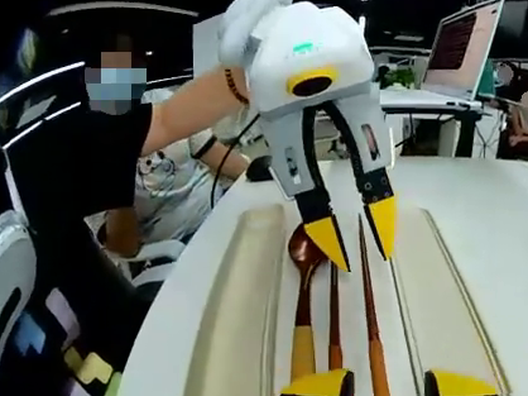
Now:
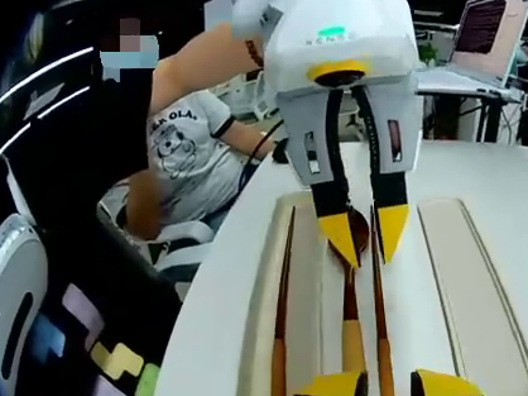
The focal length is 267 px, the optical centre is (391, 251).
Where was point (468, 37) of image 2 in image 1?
[441, 55]
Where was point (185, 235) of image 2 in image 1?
[163, 254]
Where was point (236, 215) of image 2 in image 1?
[204, 230]
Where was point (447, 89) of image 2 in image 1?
[417, 103]
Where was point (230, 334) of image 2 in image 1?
[188, 340]
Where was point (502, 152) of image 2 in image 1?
[474, 166]
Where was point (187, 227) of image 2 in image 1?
[166, 246]
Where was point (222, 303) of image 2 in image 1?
[184, 310]
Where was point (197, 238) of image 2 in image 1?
[174, 256]
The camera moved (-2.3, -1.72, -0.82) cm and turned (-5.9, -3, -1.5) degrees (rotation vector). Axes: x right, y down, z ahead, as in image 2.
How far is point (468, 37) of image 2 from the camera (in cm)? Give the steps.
Match in image 1: (441, 55)
Lens distortion: too large to triangulate
Estimated depth ≈ 48.8 cm
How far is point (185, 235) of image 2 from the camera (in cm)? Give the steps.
Match in image 1: (163, 254)
Lens distortion: too large to triangulate
Estimated depth ≈ 45.5 cm
